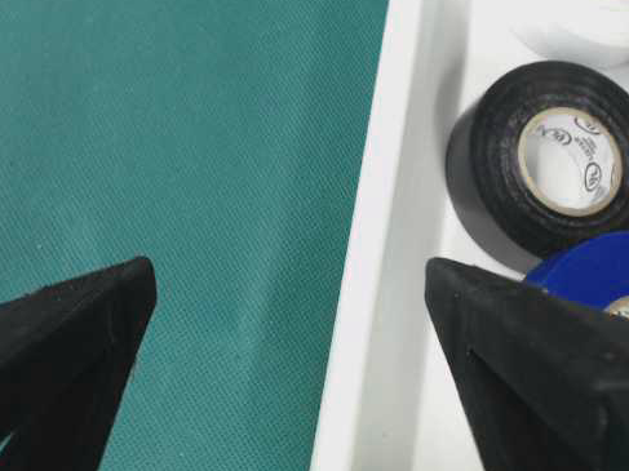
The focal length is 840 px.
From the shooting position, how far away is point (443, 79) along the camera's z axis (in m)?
0.294

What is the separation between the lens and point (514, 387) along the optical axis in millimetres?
113

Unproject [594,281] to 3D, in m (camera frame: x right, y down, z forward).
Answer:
(0.081, 0.014, 0.246)

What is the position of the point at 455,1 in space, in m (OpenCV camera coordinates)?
(0.050, -0.084, 0.304)

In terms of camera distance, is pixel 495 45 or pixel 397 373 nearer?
pixel 397 373

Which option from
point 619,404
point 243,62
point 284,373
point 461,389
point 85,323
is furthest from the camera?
point 243,62

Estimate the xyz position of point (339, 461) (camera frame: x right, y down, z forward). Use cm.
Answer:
(0.6, 5.8, 21.3)

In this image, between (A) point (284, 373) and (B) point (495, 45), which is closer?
(A) point (284, 373)

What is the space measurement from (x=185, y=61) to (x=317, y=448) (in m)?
0.132

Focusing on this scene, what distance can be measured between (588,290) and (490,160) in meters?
0.053

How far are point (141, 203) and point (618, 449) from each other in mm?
195

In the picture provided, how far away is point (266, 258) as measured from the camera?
0.263 meters

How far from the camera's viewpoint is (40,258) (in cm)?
24.5

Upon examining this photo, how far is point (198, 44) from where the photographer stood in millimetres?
275

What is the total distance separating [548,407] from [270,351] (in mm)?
161

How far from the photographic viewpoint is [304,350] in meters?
0.259

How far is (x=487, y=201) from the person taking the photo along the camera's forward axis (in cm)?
26.6

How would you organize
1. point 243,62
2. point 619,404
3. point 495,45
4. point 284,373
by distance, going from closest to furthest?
point 619,404 → point 284,373 → point 243,62 → point 495,45

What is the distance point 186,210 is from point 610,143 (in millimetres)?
141

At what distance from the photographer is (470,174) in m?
0.270

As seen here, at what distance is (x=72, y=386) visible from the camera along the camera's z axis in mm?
127

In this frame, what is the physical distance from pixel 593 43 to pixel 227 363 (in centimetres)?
16.7

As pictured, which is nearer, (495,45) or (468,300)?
(468,300)
